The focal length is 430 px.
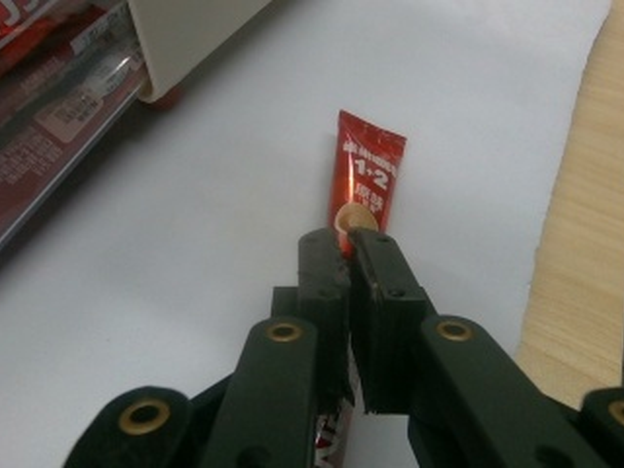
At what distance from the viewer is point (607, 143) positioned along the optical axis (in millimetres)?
194

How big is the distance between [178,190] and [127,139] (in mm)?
31

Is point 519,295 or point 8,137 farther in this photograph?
point 519,295

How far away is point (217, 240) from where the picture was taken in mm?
134

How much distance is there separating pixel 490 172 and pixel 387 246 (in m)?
0.084

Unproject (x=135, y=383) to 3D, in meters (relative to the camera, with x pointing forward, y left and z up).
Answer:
(0.110, 0.046, -0.039)

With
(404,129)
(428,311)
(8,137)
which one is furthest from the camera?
(404,129)

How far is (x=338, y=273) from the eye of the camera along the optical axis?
8.7cm

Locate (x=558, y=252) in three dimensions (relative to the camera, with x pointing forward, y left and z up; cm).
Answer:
(15.8, -9.1, -0.7)

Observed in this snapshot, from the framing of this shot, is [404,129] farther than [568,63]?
No

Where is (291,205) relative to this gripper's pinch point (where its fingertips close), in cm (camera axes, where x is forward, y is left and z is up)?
(3.0, 1.3, 1.6)

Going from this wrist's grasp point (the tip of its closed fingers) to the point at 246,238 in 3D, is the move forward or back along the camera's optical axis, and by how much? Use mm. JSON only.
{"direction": "forward", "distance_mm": 23}

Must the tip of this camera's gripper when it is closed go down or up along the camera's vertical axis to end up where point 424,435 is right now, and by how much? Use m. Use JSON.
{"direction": "down", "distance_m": 0.027}

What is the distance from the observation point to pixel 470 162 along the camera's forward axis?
6.26 inches

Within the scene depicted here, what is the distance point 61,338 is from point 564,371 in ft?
0.494

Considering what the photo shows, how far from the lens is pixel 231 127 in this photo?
0.524 ft

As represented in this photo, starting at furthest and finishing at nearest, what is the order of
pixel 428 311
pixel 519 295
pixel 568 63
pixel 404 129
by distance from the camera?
pixel 568 63 > pixel 404 129 > pixel 519 295 > pixel 428 311

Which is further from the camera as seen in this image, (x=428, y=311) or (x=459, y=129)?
(x=459, y=129)

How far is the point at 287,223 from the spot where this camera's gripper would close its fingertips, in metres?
0.032

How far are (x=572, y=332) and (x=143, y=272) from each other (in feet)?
0.458

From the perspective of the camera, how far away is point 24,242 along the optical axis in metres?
0.129

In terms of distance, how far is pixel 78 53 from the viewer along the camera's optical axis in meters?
0.107

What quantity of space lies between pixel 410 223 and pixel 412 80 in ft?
0.241

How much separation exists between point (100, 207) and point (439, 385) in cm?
12.0

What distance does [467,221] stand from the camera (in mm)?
145

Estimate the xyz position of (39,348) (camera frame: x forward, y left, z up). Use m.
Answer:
(0.113, 0.074, -0.031)

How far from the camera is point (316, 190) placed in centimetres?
14.7
